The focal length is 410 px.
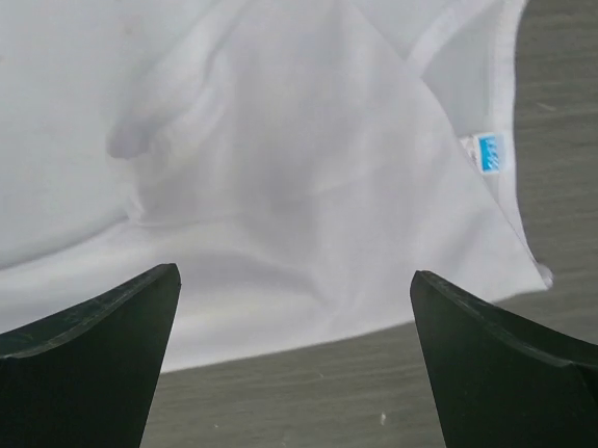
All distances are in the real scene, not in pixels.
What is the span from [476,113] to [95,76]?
21.9 cm

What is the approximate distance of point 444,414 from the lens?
0.115 meters

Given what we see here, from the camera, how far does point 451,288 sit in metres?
0.119

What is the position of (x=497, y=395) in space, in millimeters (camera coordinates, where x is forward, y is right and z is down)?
(85, 42, 36)

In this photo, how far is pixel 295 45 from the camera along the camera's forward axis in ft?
0.748

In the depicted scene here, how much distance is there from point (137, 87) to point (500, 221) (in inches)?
9.07

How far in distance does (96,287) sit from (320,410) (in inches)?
6.35

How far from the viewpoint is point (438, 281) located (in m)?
0.127

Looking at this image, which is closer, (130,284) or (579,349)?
(579,349)

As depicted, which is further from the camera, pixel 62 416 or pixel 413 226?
pixel 413 226

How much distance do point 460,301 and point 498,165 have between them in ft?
0.566

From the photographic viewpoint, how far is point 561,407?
6.4 centimetres

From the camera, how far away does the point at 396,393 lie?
269 mm

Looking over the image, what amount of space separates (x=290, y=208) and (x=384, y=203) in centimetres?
5.7

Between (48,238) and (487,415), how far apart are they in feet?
0.780

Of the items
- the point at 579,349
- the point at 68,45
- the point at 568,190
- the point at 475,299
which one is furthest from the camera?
the point at 568,190

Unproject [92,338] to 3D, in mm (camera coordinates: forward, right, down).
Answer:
(89, -46, 25)

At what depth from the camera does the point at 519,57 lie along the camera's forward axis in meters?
0.240

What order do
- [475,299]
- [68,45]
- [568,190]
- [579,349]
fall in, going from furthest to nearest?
[568,190] → [68,45] → [475,299] → [579,349]

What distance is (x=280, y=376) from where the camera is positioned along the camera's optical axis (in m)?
0.259

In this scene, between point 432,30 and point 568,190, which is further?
point 568,190

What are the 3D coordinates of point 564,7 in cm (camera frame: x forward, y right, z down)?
(23.8, 15.5, -12.7)

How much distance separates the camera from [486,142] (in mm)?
247
